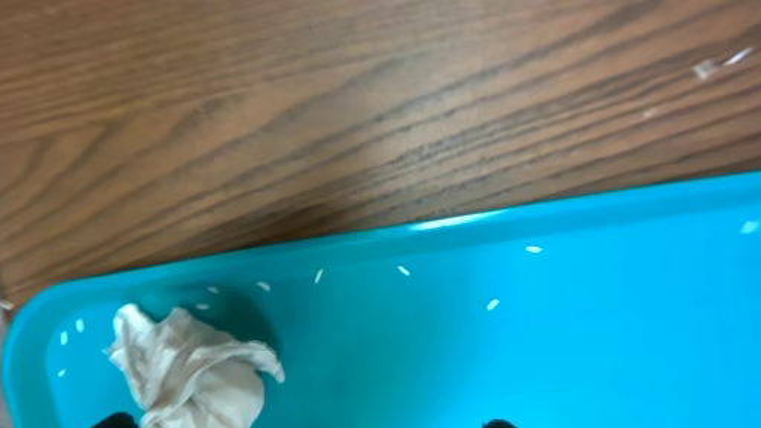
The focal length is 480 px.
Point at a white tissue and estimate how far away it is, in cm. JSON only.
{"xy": [185, 363], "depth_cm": 20.2}
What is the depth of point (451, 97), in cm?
20.8
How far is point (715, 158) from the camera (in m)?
0.20
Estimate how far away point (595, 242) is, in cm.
20.9
